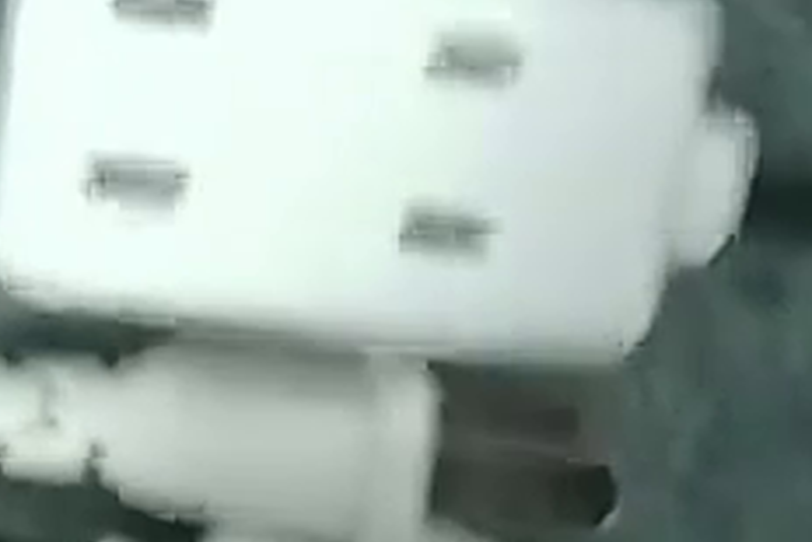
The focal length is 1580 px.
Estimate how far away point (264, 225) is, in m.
0.100
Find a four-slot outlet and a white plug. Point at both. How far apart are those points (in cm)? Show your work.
Four-slot outlet: at (348, 106), depth ≈ 9.9 cm
White plug: at (222, 428), depth ≈ 11.3 cm
Gap across the image ≈ 2.2 cm
Depth gap = 11.3 - 9.9 = 1.4 cm
Straight-line distance = sqrt(gap across the image^2 + depth gap^2) = sqrt(2.2^2 + 1.4^2) = 2.6 cm
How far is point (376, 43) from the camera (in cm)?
9.7
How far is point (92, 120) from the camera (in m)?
0.097
